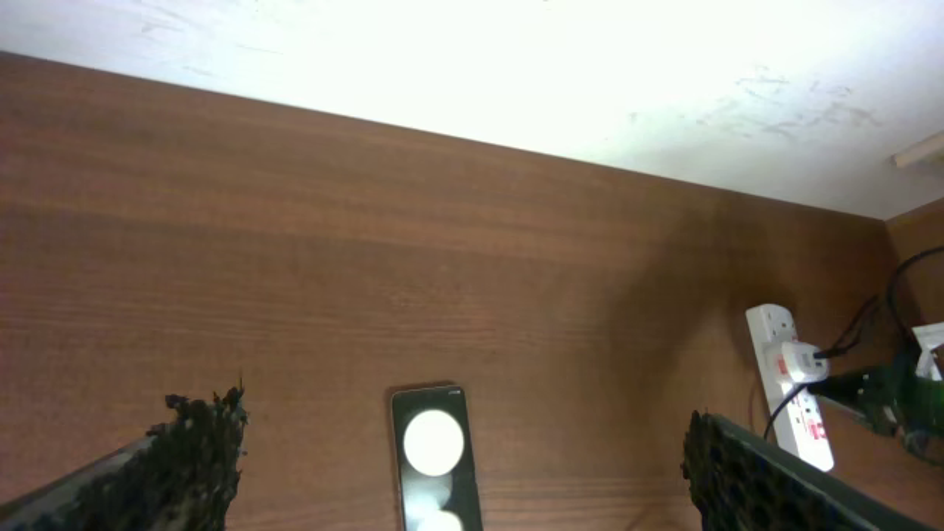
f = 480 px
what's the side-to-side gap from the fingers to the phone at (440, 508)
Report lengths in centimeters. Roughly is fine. Left by 3 centimeters.
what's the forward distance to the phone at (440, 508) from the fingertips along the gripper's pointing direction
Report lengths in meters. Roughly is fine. 0.21 meters.
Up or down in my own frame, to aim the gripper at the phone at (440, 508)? Down.
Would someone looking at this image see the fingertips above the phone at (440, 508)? Yes.
